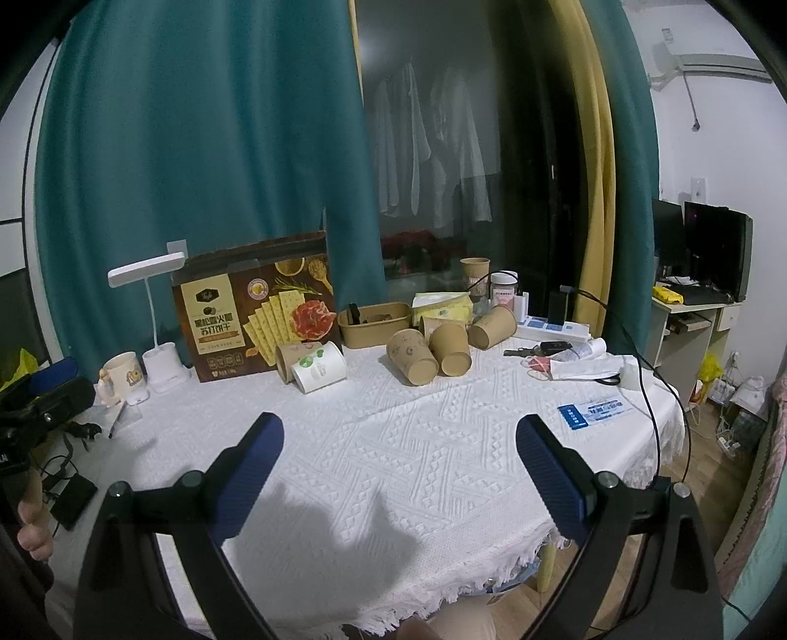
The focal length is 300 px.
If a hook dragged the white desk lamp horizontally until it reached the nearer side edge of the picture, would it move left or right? Left.
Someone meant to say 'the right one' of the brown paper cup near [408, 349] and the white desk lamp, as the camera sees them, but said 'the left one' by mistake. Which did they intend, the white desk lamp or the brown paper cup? The brown paper cup.
